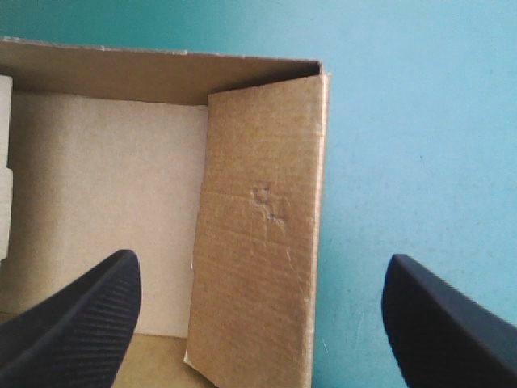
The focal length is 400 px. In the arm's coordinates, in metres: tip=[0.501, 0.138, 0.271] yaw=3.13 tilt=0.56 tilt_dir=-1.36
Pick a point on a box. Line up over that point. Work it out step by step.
Box: pixel (180, 158)
Where the gripper would land: (290, 262)
Error right in the image ≈ -0.087 m
Error up in the image ≈ 0.079 m
Image right, in the arm's axes = (cos(yaw), sin(yaw)) = (cos(3.13), sin(3.13)) = (-1.000, 0.012)
Image up, in the arm's axes = (-sin(yaw), cos(yaw)) = (-0.012, -1.000)
Move = error right × image right + error up × image up = -0.087 × (-1.000, 0.012) + 0.079 × (-0.012, -1.000) = (0.086, -0.080) m
New position = tip + move = (0.501, 0.138) + (0.086, -0.080) = (0.587, 0.058) m
Distance to move = √(0.086² + (-0.080)²) = 0.117 m
Already lined up (within 0.02 m)? 0.117 ≥ 0.02, so no
